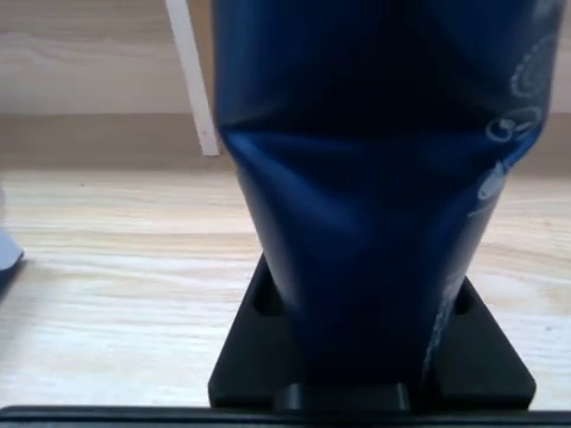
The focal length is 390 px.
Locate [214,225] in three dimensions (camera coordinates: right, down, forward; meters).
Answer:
(-0.056, 0.009, 0.320)

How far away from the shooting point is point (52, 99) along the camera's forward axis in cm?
49.8

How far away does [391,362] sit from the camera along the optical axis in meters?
0.062

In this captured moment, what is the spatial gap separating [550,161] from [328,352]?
373mm

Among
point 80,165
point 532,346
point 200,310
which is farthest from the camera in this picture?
point 80,165

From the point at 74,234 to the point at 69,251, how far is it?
0.063 feet

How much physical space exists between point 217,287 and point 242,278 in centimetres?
1.8

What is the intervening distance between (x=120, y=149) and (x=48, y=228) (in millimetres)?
122

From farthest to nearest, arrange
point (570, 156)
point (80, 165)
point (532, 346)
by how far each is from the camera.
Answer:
point (80, 165) > point (570, 156) > point (532, 346)

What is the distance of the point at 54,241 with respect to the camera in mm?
327

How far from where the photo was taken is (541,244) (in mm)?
270

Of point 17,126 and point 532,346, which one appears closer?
point 532,346

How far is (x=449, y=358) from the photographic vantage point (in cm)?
6.7

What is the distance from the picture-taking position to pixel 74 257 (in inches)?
12.22

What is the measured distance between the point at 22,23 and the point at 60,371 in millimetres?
385

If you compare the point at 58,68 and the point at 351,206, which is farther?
the point at 58,68

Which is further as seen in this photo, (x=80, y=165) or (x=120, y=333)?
(x=80, y=165)

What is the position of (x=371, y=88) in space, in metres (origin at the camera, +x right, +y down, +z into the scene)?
(0.010, -0.014, 0.042)

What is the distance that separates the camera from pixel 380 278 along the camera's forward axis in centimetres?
5.3

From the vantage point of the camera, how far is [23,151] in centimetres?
44.7

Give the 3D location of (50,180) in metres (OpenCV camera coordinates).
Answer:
(-0.227, -0.033, 0.398)

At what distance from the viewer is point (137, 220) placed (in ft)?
1.101

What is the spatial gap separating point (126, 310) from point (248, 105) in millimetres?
251
